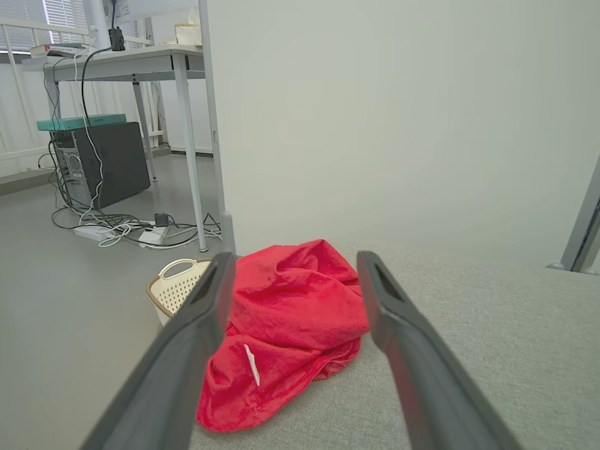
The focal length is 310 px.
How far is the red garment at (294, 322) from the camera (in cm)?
31.3
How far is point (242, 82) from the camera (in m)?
0.857
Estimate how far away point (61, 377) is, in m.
0.720
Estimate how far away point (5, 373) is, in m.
0.723
